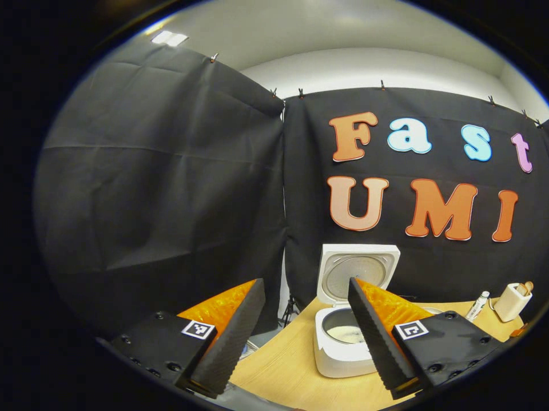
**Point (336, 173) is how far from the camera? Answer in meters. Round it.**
Around 0.90 m.

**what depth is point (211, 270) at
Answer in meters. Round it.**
Around 0.73 m.

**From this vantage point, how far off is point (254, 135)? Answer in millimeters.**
Around 935 mm.

